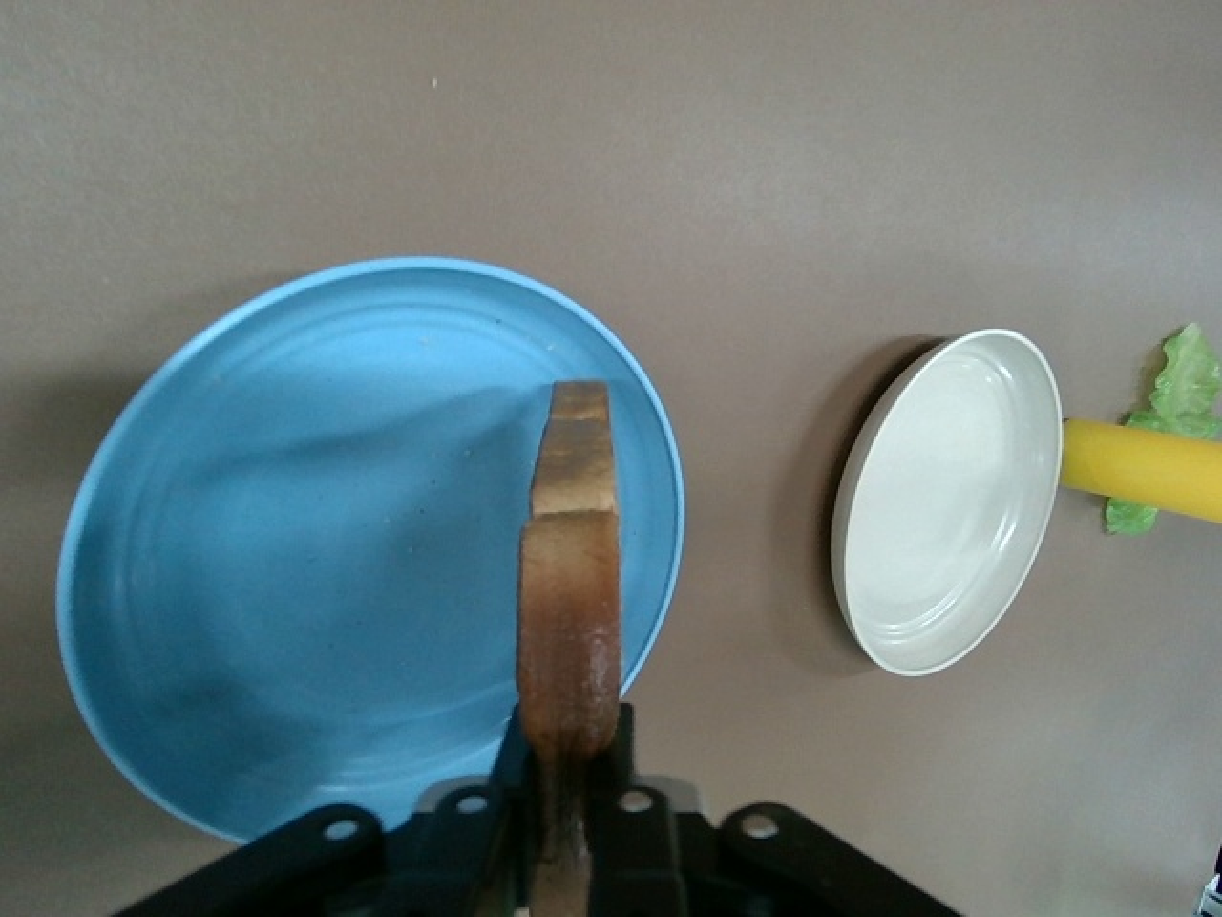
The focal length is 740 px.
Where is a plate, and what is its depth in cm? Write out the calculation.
Position in the image: (948, 486)
Endpoints: (888, 669), (1001, 329)
Size in the image = sqrt((1001 - 888)^2 + (669 - 329)^2) = 358 px
Physical size: about 19.4 cm
Depth = focal length * physical size / size in the image = 740 * 19.4 / 358 = 40.1 cm
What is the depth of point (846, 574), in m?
0.37
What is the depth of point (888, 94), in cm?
33.9
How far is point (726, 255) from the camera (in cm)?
30.9
